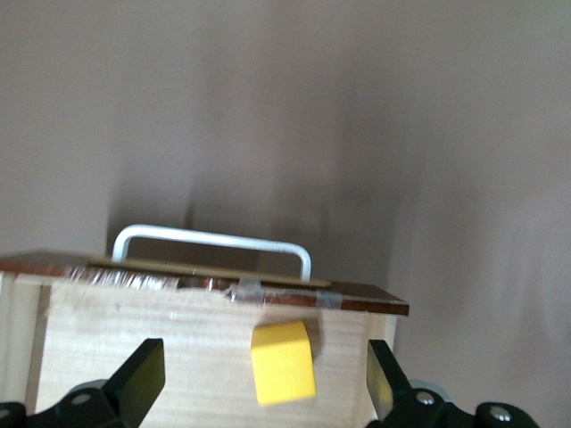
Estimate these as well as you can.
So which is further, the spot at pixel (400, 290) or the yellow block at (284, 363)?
The spot at pixel (400, 290) is the farther one.
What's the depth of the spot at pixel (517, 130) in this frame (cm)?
It's 46.2 cm away.
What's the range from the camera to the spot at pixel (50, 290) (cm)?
About 30.5 cm.
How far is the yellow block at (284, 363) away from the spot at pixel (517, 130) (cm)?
Approximately 43.0 cm.
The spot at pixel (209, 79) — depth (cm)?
The depth is 41.5 cm.
